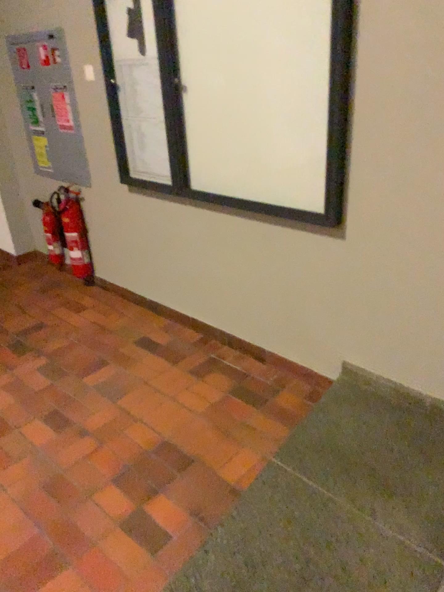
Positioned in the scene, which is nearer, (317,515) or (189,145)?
(317,515)

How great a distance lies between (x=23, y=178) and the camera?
3.99 m

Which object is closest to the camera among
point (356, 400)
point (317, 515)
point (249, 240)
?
point (317, 515)

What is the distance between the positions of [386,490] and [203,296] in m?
1.52

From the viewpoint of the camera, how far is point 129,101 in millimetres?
2707

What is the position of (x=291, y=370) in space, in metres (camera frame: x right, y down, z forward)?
(0.37, 0.42, 2.55)

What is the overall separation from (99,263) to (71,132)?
0.95 meters

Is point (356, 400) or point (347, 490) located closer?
point (347, 490)

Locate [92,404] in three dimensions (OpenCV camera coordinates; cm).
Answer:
(-65, 58, 245)

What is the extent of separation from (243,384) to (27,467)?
1.08 m

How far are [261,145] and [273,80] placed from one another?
0.28m

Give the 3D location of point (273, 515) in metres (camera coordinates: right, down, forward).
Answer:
(0.17, 0.75, 1.62)

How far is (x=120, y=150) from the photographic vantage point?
2.92 metres

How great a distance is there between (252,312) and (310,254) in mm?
549

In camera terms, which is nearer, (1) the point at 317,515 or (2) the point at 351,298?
(1) the point at 317,515

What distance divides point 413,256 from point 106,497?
1521mm

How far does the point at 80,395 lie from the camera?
252 centimetres

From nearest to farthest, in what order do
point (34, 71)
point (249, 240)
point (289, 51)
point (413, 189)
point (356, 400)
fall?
point (413, 189)
point (289, 51)
point (356, 400)
point (249, 240)
point (34, 71)

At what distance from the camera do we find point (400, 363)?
6.78 ft

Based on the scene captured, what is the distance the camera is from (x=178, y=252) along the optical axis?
2.90 meters

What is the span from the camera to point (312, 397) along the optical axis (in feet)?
7.88

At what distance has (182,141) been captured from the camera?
8.17 feet

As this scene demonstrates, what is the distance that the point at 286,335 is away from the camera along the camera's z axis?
8.18 ft
